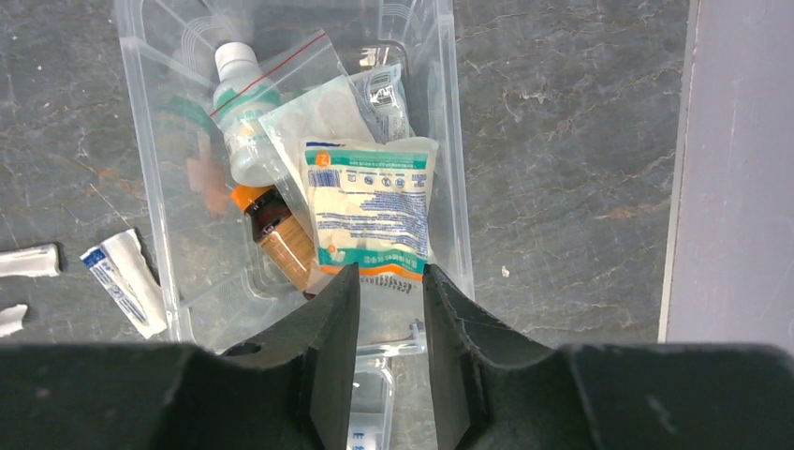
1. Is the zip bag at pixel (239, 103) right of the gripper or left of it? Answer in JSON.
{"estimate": "left"}
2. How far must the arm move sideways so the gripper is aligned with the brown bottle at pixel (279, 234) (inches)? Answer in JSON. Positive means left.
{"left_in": 3.2}
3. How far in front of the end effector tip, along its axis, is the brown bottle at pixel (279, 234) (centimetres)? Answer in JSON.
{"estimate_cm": 9.5}
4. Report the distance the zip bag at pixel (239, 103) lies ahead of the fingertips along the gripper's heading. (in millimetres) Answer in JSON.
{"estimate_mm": 148}
